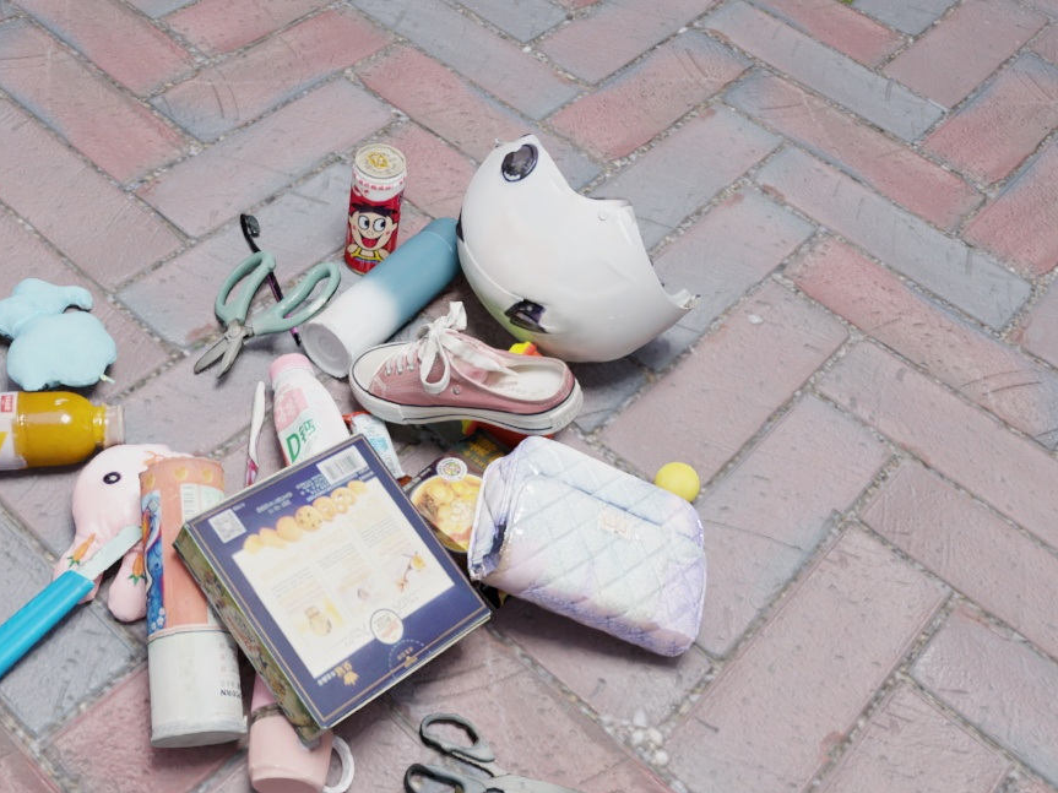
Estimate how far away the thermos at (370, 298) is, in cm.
112.4
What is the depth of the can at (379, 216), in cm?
113.7
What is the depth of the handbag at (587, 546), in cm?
92.1
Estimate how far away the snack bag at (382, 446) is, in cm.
102.7
